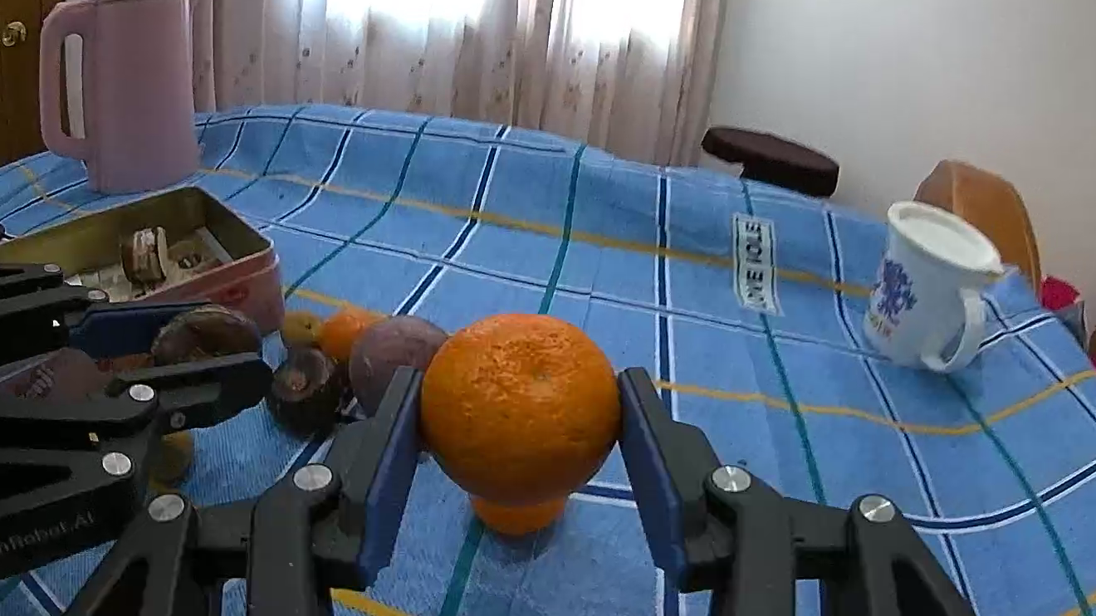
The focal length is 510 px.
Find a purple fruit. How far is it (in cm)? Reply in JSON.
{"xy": [388, 344], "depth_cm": 19.8}
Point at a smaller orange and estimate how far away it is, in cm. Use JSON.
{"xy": [338, 334], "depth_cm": 23.0}
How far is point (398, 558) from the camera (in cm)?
15.4
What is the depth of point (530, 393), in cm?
10.2
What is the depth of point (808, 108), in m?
2.08
